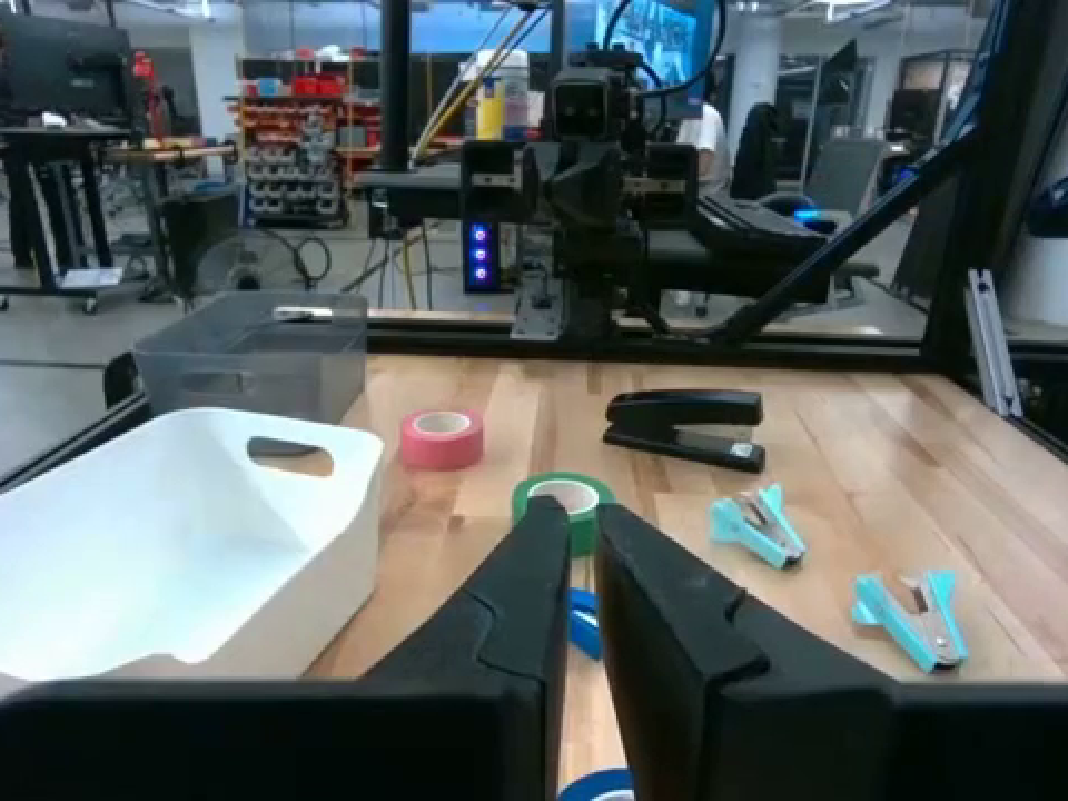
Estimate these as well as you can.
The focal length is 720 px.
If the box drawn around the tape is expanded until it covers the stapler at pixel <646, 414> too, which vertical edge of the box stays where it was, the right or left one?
left
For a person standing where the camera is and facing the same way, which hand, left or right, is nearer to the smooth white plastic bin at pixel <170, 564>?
left
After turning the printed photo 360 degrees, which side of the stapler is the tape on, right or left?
left
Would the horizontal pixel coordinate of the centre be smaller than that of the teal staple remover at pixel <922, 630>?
yes
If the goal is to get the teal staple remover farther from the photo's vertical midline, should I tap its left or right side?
left
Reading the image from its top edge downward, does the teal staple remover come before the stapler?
no
